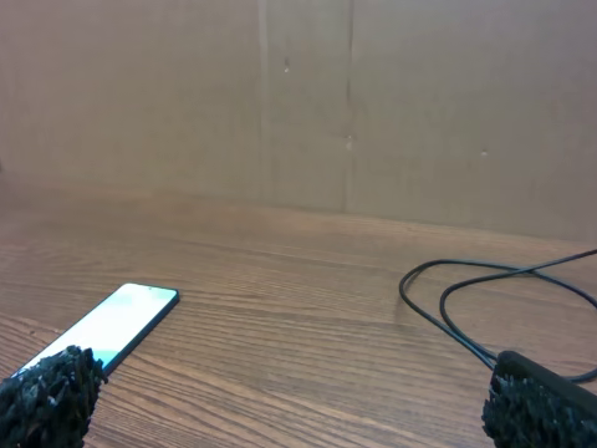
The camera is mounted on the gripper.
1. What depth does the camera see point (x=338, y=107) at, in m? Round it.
0.60 m
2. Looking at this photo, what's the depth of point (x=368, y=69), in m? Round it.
0.56 m
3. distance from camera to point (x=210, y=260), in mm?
526 mm
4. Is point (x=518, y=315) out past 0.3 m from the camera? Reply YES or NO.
YES
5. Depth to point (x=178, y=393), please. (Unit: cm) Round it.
33 cm
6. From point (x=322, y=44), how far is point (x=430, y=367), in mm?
450 mm
